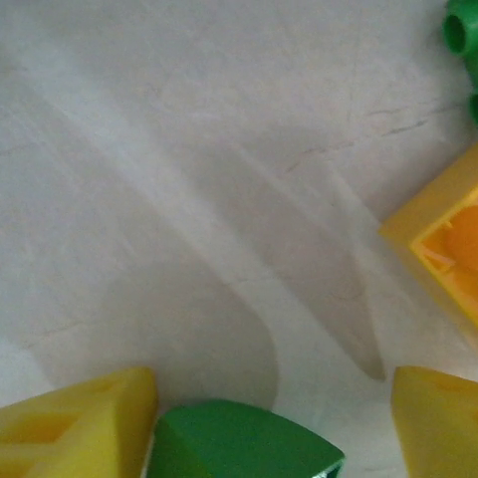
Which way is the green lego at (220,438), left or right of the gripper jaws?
Left.
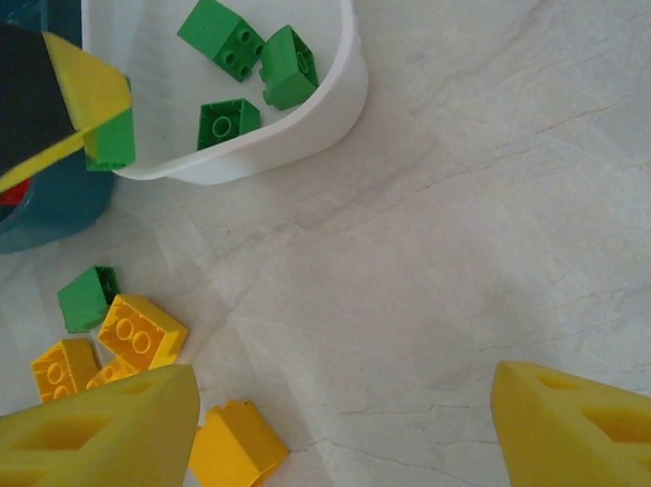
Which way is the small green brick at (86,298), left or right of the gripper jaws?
Left.
